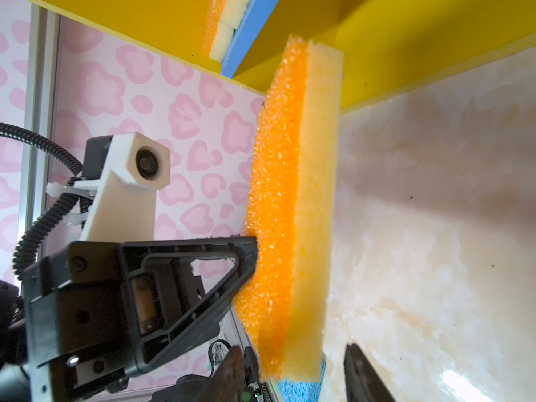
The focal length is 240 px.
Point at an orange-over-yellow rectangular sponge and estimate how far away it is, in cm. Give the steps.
Pixel: (281, 302)
Edges: (273, 377), (305, 41)
Span in the image = √((305 − 273)² + (377 − 41)²) = 338 px
Real span ≈ 11.9 cm
Distance = focal length × real span / span in the image = 240 × 11.9 / 338 = 8.4 cm
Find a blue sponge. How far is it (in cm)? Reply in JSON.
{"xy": [300, 394], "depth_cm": 27.5}
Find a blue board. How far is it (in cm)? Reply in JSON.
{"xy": [247, 33], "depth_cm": 18.6}
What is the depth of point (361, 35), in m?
0.266
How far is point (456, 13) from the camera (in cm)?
17.3
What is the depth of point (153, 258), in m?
0.137
